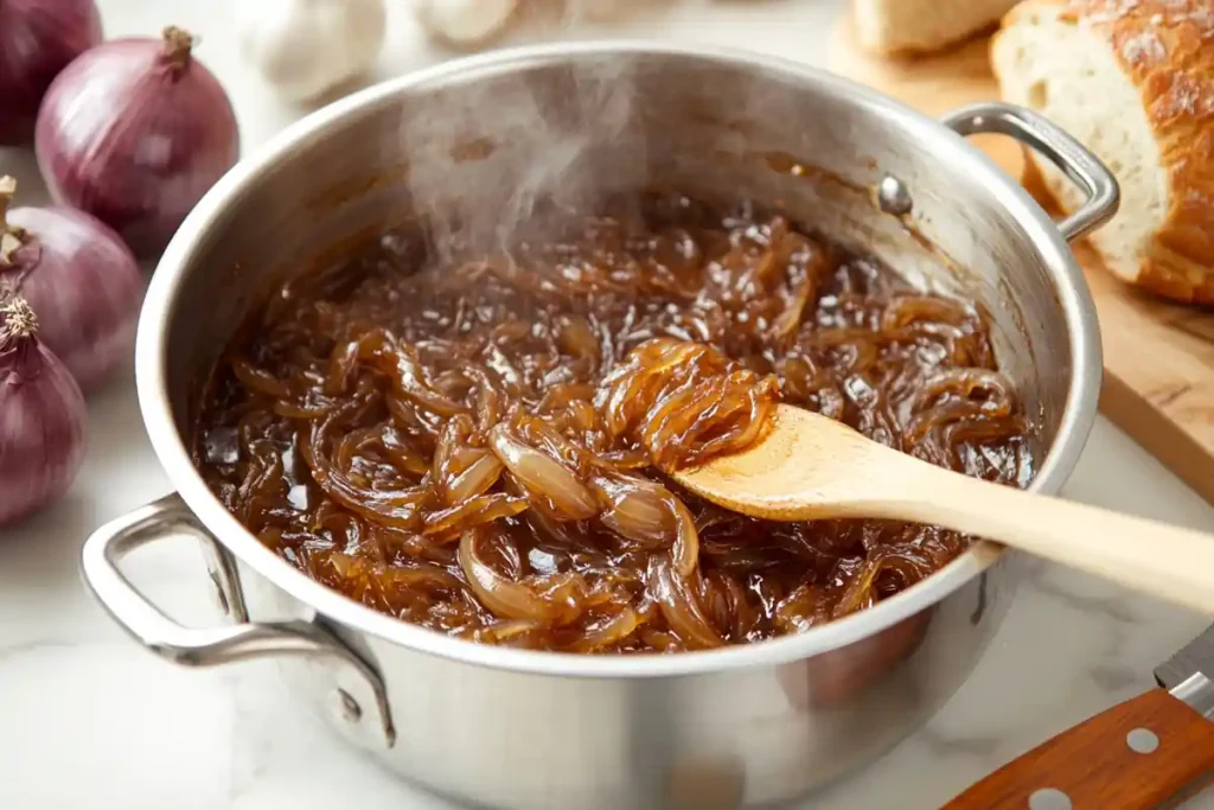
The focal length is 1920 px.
[request] How far does the camera sit from the pot handle located at (x=225, y=637)? Measure in centimeters.
[reply] 45.7 cm
[request] what is distance of the surface at (x=670, y=292) to the camera
Measure in centimeters.
[reply] 63.3 cm
[request] how far away is the red onion located at (x=138, y=135) from the pot handle located at (x=225, y=637)
Measure in centimeters.
[reply] 22.7 cm
[request] camera distance: the surface at (x=918, y=307) less than the surface at (x=572, y=501)? Yes or no?
[reply] no
[request] Distance of the red onion located at (x=138, y=135) from the lens? Measure in centimeters.
[reply] 62.3 cm
[request] What distance separates the surface at (x=847, y=568) from the camera? Measure in centimeters.
[reply] 53.4 cm
